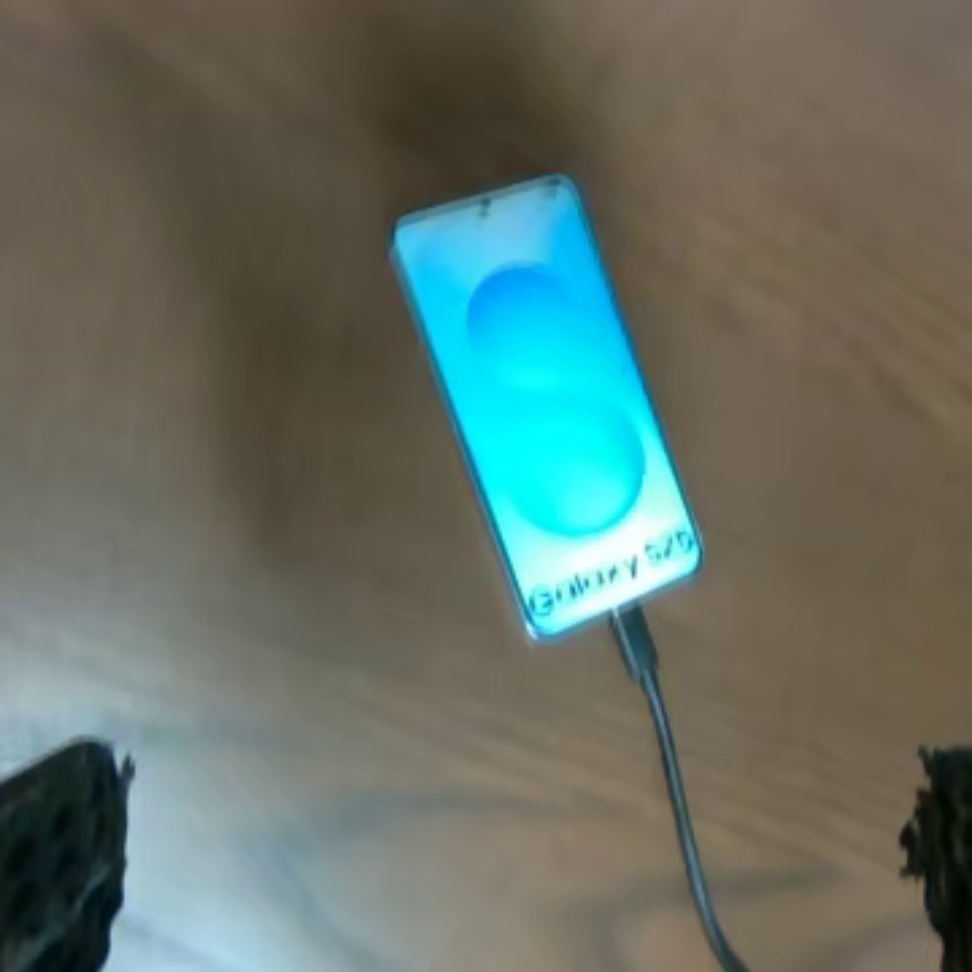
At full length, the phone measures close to 0.14 m.
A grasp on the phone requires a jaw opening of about 0.07 m.
